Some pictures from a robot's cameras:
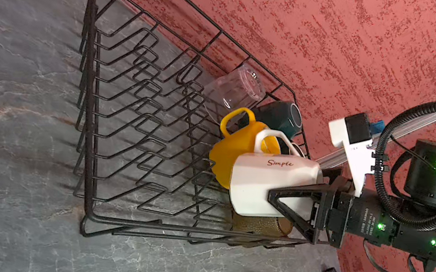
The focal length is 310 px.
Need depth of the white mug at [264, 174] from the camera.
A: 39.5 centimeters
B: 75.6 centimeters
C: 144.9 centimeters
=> A
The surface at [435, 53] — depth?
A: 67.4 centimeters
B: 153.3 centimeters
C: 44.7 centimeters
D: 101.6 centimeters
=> A
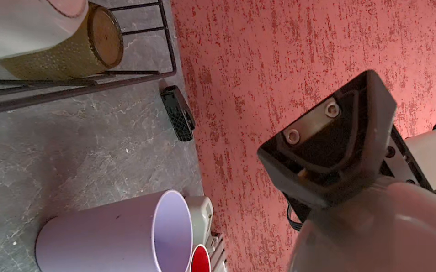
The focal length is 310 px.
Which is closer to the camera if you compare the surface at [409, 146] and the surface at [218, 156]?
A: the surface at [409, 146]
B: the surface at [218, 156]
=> A
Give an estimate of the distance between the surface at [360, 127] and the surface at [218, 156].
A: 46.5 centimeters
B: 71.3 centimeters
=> B
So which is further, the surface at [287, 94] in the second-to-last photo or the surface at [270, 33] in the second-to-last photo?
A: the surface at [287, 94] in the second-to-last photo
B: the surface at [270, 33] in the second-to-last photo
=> A
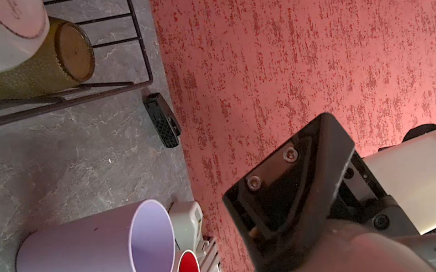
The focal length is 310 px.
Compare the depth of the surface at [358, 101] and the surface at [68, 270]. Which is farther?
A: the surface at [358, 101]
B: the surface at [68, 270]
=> A
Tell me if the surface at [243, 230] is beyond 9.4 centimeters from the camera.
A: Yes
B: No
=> A
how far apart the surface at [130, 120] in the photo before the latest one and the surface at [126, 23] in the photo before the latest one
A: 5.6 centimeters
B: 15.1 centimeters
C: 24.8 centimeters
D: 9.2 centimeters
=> B
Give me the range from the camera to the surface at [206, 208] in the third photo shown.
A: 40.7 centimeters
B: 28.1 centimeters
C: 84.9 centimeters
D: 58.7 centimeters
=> C
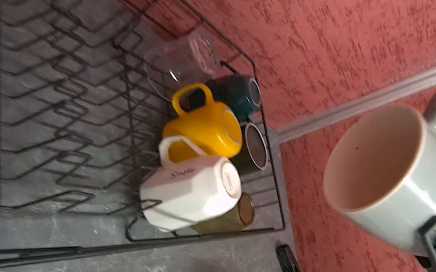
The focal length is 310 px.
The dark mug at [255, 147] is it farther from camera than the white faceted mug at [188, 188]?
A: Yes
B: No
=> A
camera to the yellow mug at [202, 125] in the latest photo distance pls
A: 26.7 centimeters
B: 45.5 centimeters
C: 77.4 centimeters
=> B
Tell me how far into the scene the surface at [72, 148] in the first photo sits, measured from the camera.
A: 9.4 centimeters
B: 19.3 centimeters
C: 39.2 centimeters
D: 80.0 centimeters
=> C
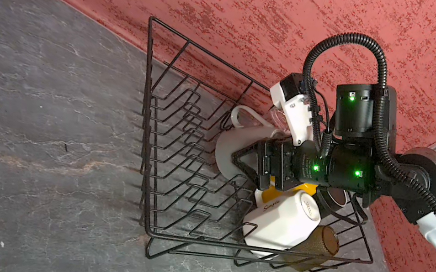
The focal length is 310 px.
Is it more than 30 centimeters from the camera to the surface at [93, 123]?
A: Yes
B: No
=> A
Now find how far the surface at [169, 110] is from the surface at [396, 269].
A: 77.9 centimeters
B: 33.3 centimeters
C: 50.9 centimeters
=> A
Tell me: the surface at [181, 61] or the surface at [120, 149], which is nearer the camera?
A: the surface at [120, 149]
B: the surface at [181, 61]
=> A
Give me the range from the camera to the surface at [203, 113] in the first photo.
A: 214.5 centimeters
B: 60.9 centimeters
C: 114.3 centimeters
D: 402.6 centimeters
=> B
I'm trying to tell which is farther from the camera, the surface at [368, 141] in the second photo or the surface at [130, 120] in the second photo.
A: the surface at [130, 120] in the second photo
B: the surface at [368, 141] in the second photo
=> A
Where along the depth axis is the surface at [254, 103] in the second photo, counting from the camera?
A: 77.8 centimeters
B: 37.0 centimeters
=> A
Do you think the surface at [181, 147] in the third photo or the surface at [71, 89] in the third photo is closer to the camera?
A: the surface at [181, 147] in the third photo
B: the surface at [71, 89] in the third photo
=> B
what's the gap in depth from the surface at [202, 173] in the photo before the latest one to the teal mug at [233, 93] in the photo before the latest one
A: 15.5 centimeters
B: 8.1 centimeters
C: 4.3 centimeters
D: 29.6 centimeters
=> A
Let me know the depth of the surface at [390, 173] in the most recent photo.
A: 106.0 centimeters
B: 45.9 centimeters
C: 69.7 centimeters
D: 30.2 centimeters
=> D
